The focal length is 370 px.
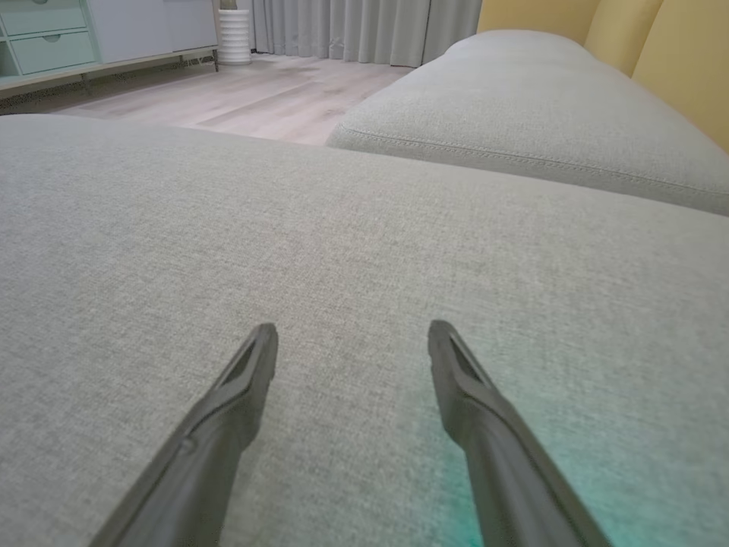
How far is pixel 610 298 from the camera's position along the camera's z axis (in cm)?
14.9

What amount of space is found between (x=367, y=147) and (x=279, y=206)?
353 mm

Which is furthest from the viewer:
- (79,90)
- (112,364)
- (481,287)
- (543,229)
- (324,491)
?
(79,90)

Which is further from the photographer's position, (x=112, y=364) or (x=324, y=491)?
(x=112, y=364)

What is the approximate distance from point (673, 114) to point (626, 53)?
35.04 inches

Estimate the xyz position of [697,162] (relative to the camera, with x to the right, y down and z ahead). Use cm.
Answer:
(39.4, -13.2, 45.7)

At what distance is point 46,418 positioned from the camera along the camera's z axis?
0.094m

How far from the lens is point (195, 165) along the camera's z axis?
9.76 inches

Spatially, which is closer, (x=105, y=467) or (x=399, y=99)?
(x=105, y=467)

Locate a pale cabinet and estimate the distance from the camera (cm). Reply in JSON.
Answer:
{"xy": [35, 38], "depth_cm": 163.3}

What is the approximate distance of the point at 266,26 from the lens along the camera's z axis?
360.0 centimetres

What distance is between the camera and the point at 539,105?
548mm

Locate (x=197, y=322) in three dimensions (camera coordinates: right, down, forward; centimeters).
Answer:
(-5.7, 1.7, 12.5)

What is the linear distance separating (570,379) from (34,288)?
7.64 inches

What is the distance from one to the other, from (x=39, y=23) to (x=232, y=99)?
2.919ft

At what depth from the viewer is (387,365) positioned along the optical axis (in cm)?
11.4

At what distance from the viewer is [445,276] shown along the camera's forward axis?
15.3cm

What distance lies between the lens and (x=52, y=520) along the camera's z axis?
7.5 centimetres
